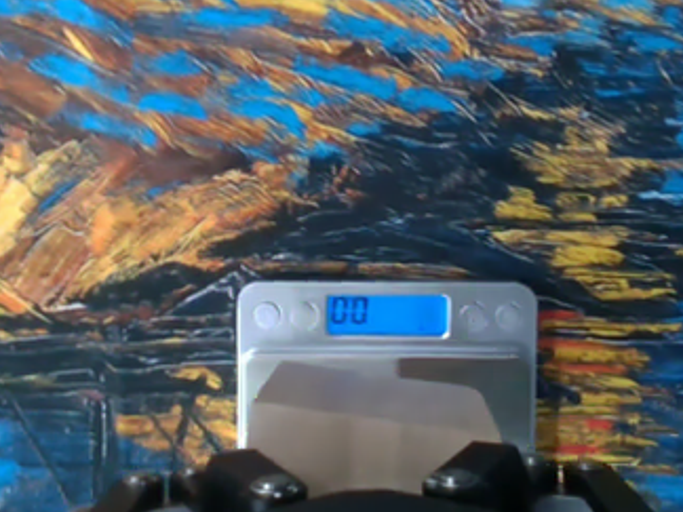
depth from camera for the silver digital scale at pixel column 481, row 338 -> 12.9 inches
